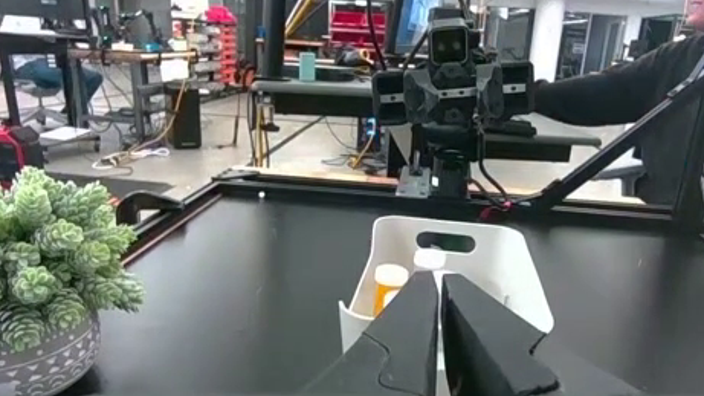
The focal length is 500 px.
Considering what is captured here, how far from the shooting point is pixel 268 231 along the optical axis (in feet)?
1.63

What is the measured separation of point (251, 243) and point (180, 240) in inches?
2.55

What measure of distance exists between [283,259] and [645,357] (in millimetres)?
301

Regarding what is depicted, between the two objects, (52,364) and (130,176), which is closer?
(52,364)

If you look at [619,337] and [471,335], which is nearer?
[471,335]

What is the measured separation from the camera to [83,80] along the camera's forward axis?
3543 mm

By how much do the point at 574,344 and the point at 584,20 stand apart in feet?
11.18

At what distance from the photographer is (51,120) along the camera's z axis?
11.502ft

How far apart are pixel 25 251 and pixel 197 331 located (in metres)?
0.12

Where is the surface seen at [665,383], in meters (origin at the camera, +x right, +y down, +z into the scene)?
(0.210, 0.124, 0.310)

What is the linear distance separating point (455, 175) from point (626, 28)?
3175 millimetres

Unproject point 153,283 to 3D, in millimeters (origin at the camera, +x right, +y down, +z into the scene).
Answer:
(-157, 69, 408)

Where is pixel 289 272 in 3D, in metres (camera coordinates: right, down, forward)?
(-0.052, 0.064, 0.429)

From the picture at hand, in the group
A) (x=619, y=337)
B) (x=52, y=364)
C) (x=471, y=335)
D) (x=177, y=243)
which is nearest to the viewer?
(x=471, y=335)

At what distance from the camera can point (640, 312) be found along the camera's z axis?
387 mm

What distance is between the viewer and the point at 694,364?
328 millimetres

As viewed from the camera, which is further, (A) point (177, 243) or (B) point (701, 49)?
(B) point (701, 49)

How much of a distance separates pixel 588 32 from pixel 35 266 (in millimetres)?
3571

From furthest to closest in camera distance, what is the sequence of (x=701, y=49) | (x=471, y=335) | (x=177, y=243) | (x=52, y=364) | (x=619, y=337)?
1. (x=701, y=49)
2. (x=177, y=243)
3. (x=619, y=337)
4. (x=52, y=364)
5. (x=471, y=335)

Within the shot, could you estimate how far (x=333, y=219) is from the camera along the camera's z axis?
52.7 centimetres

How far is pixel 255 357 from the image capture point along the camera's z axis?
0.33 metres

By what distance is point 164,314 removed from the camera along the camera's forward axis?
0.37 meters

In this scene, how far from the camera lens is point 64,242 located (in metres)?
0.30
